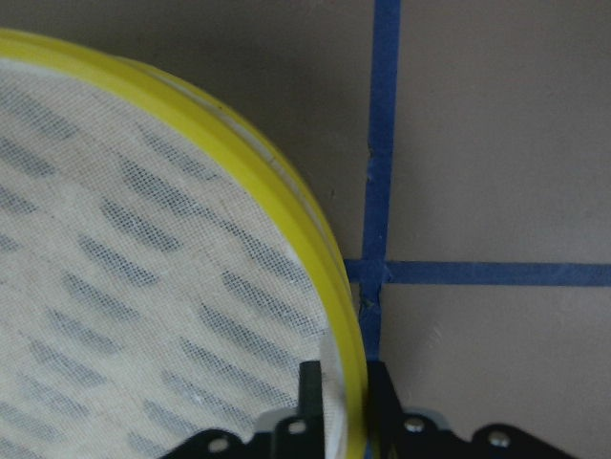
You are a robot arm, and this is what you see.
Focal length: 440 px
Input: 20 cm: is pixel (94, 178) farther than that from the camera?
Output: no
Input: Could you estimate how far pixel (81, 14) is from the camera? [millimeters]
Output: Roughly 163 mm from the viewpoint.
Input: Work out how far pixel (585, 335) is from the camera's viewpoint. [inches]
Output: 8 in or so.
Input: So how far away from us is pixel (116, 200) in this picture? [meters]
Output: The depth is 0.15 m.
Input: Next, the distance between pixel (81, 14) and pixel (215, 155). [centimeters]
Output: It comes to 10 cm.
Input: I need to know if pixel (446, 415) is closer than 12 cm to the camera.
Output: no
